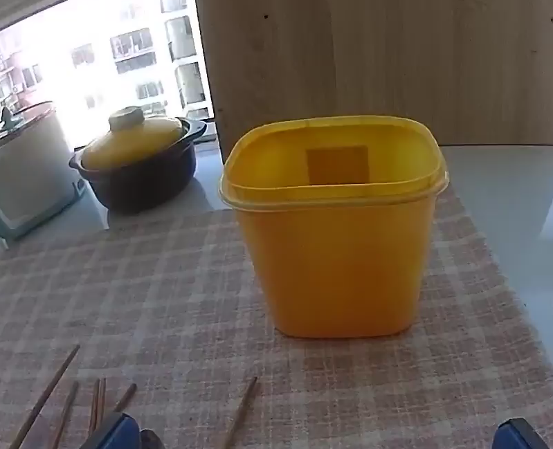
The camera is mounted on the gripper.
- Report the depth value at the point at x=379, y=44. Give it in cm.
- The camera is separated from the point at x=379, y=44 by 53.4 centimetres.
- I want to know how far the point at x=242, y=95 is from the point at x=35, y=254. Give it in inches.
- The 3D distance between the point at x=242, y=95 and the point at x=35, y=254 comes to 13.9 inches.
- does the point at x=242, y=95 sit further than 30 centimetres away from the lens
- yes
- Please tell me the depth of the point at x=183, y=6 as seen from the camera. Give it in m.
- In this image, the depth of the point at x=183, y=6 is roughly 0.621 metres.
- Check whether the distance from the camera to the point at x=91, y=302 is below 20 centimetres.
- no
